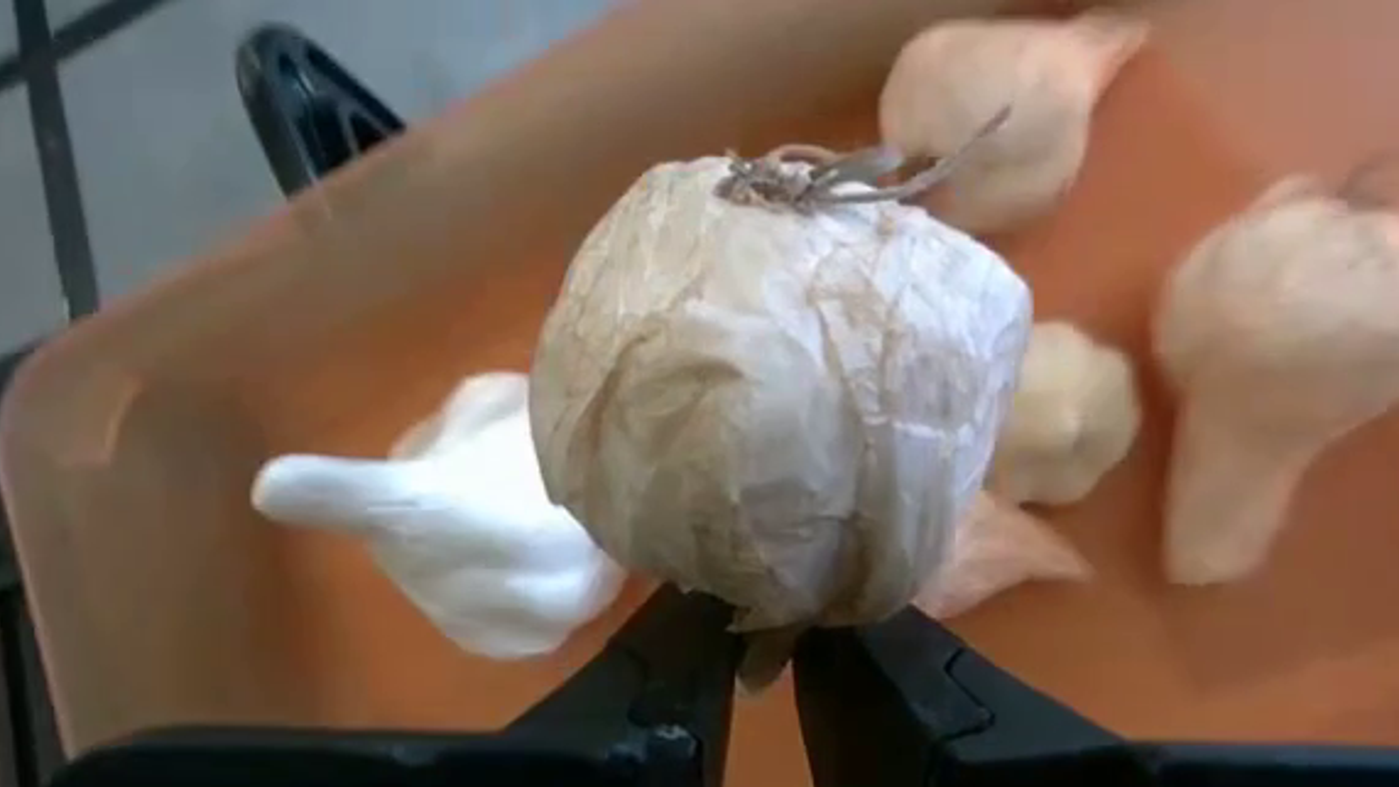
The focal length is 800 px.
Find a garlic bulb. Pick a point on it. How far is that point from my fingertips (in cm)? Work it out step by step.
Where the fingertips would meet: pixel (762, 588), depth ≈ 11.0 cm
Garlic bulb: pixel (1309, 315), depth ≈ 12.5 cm
Ahead = object depth - fingertip depth = 12.5 - 11.0 = 1.5 cm
Right of the fingertips ≈ 8.9 cm
Down from the fingertips ≈ -4.0 cm
Distance = sqrt(ahead^2 + right^2 + down^2) = sqrt(1.5^2 + 8.9^2 + (-4.0)^2) = 9.9 cm
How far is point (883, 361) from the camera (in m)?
0.07
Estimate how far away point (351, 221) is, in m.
0.15
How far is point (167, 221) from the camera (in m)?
1.37
